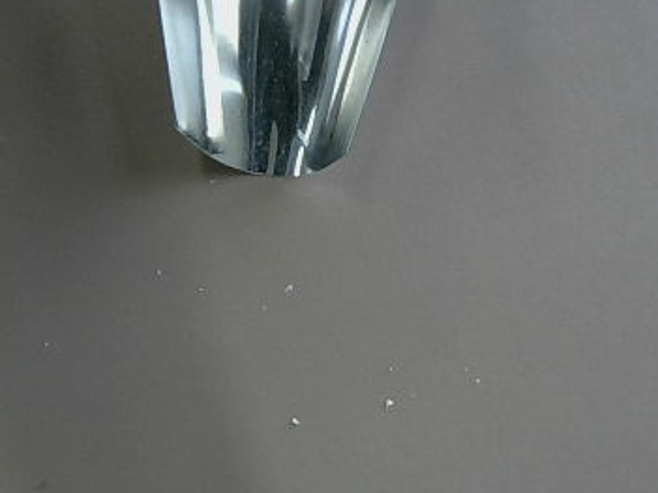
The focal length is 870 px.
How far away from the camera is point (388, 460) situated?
0.360m

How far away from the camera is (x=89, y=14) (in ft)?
1.191

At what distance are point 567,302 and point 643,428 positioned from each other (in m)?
0.062

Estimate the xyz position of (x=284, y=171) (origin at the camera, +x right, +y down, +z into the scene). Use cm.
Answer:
(-1.8, -3.0, 34.9)

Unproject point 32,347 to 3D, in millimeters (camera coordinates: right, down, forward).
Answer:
(-120, 41, 367)

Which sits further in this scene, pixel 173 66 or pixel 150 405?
pixel 150 405

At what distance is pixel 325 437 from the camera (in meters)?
0.361

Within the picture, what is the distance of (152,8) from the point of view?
0.362 metres

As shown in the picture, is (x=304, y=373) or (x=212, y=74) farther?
(x=304, y=373)

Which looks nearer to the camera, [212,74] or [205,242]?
[212,74]

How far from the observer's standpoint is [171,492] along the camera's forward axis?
0.365 meters

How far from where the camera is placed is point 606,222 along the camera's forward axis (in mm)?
353

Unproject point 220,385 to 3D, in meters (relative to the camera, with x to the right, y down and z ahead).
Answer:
(-0.044, 0.057, 0.363)

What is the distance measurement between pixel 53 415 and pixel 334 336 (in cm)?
11.9

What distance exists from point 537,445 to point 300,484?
0.099 meters

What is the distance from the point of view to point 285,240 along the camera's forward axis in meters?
0.361

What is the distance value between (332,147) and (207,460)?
13.9cm

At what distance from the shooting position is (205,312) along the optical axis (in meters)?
0.363

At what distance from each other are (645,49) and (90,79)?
22.9 centimetres

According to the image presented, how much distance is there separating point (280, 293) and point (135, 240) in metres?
0.063

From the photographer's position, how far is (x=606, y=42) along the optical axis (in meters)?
0.351
